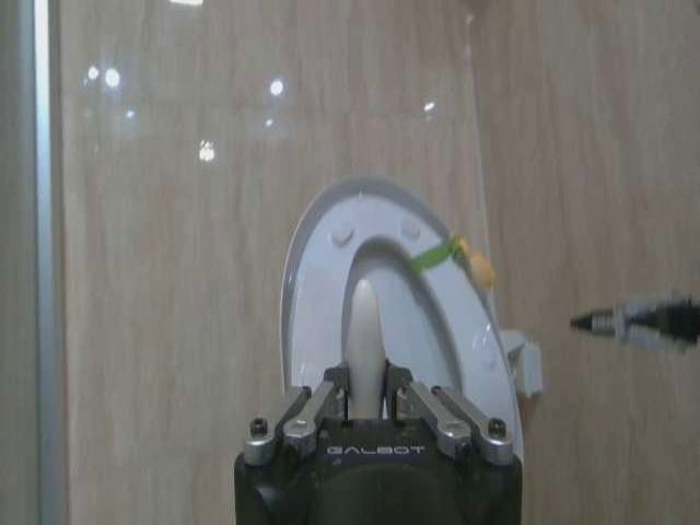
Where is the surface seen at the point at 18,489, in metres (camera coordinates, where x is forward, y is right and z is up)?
(0.623, -0.577, -0.288)

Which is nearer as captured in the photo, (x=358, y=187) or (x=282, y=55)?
(x=358, y=187)

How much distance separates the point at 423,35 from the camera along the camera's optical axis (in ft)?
3.52

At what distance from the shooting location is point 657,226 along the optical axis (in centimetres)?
66.7

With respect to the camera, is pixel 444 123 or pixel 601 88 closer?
pixel 601 88

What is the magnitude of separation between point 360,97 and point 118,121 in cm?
58.6

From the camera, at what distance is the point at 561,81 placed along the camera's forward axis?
33.81 inches

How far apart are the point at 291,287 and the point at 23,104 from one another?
2.058 feet

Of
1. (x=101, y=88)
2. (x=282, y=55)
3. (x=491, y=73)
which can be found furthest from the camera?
(x=491, y=73)

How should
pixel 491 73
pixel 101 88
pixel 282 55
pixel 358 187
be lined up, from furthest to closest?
pixel 491 73 → pixel 282 55 → pixel 101 88 → pixel 358 187

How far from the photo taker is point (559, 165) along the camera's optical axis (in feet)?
2.86

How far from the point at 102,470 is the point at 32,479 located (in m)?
0.10

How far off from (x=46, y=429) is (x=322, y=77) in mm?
843

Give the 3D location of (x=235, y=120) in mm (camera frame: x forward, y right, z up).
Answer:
(875, -283, 271)

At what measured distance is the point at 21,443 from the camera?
63.5cm

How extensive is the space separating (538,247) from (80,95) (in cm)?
113.3

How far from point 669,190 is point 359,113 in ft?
2.25

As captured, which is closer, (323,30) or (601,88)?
(601,88)

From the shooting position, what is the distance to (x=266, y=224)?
0.86 m

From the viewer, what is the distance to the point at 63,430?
0.70m

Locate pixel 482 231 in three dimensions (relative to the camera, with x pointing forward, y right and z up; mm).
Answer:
(1012, 375, 78)

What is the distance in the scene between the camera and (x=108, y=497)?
0.70m

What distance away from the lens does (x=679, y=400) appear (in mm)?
641
